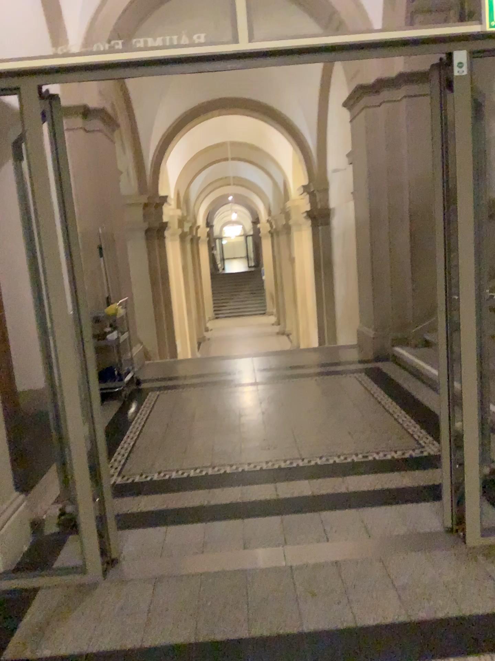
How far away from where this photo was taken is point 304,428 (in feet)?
13.7

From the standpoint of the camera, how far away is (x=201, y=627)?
2.08 m

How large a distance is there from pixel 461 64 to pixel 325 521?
2182mm

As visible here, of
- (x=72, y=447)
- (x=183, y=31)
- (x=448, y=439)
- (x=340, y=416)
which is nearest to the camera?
(x=183, y=31)

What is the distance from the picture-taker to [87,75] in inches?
83.2

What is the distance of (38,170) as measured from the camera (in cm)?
218

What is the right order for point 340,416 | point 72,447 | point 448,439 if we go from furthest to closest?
point 340,416 > point 448,439 > point 72,447

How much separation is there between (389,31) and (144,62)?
969 millimetres

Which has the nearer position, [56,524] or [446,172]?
[446,172]

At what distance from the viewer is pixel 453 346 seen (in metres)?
2.42

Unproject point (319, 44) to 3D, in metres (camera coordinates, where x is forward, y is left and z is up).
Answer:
(2.13, -0.28, 1.11)

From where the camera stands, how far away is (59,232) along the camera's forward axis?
222cm

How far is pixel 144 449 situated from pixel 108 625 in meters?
1.91

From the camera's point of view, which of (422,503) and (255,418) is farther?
(255,418)

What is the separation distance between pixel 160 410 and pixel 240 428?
964 millimetres

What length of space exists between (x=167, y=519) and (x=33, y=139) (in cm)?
199

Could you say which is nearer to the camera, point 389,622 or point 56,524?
point 389,622

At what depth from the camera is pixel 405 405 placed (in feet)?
14.9

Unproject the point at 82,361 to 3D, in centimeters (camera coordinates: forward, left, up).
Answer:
(242, 74, -15)

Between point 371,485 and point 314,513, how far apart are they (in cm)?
45

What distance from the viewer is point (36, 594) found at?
2363 mm

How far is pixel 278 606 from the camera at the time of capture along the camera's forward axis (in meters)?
2.17

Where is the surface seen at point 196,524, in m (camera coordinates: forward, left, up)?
(2.87, 0.28, -1.03)
